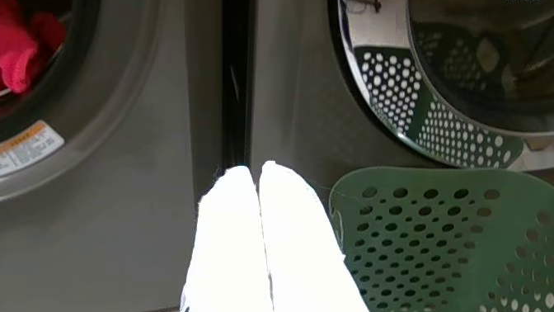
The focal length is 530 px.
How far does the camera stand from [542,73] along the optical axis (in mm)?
642

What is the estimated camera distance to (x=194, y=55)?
584 mm

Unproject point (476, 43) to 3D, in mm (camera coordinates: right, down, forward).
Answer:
(207, -117, 601)

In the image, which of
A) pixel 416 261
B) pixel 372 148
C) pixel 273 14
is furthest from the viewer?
pixel 416 261

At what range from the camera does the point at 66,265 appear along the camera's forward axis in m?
0.709

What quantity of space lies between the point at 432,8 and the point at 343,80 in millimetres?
110

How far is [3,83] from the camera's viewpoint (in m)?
0.664

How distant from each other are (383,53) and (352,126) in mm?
98

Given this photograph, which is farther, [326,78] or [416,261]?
[416,261]

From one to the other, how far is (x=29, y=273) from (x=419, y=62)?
566mm

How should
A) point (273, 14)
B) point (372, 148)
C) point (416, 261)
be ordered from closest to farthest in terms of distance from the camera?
point (273, 14) < point (372, 148) < point (416, 261)

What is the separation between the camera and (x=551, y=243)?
670 millimetres

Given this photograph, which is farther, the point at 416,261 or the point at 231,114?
the point at 416,261

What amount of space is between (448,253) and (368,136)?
0.241 metres

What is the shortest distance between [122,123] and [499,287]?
548mm

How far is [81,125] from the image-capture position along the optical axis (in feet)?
2.009

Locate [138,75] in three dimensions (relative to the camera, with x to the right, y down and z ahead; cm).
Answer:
(-15.3, -8.8, 58.0)

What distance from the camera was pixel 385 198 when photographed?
70.4cm

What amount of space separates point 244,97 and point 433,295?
43.1 cm

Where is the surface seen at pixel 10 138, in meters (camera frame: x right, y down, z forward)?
(-0.321, -0.023, 0.614)

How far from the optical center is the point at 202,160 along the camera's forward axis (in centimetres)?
67.1

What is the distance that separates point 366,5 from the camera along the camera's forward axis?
54.5 centimetres

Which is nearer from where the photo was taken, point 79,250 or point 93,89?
point 93,89
